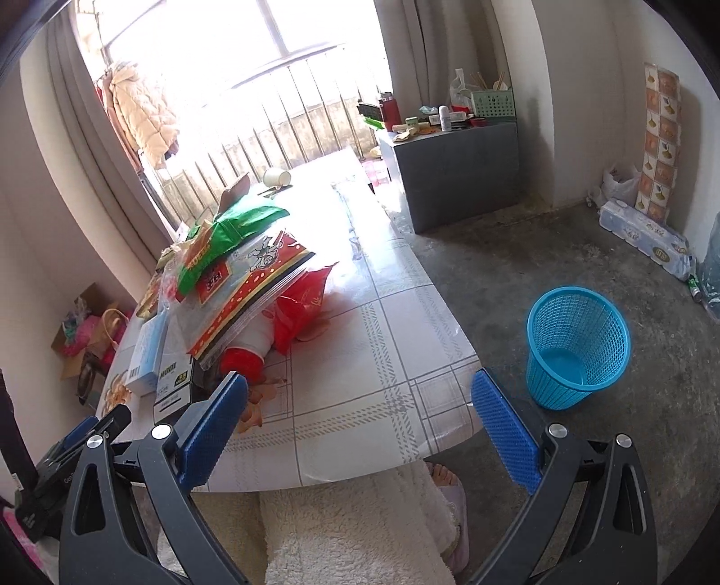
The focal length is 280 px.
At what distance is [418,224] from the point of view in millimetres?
1133

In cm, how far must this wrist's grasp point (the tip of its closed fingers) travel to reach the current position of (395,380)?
9.6

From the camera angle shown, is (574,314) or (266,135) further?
(266,135)

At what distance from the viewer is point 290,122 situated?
1853 mm

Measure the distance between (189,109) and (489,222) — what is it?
2.35 m

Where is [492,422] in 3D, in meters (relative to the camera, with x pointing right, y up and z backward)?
(0.049, -0.046, -0.085)

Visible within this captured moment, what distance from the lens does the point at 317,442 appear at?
7.79 inches

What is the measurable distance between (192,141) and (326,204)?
85.46 inches

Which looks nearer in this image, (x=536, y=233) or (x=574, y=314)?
(x=574, y=314)

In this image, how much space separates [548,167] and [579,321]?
808 millimetres

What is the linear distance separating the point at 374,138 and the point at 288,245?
2.21m

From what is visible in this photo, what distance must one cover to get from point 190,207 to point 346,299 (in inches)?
102.54

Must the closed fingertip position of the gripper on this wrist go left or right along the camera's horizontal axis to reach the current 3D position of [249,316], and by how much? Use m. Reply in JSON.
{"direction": "left", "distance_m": 0.095}

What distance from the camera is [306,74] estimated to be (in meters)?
1.59

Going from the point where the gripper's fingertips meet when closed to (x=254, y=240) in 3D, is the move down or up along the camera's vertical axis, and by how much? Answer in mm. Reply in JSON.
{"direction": "up", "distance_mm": 100}

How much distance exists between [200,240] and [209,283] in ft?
0.27

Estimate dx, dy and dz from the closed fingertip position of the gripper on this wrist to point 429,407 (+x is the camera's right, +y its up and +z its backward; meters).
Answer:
(0.052, -0.046, -0.062)

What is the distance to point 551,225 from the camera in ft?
3.09

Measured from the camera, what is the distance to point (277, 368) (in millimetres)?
266

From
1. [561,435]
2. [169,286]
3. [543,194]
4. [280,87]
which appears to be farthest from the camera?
[280,87]

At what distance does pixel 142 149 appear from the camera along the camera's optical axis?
4.041 ft

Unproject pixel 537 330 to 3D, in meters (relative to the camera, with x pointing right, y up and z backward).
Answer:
(0.420, -0.077, -0.547)

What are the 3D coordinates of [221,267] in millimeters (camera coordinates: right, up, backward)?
(-155, 35, -288)

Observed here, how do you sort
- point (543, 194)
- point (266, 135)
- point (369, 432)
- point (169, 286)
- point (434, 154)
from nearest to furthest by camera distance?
1. point (369, 432)
2. point (169, 286)
3. point (434, 154)
4. point (543, 194)
5. point (266, 135)

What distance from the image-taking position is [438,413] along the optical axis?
0.610ft

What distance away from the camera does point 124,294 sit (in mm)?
1040

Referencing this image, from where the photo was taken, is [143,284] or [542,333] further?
[143,284]
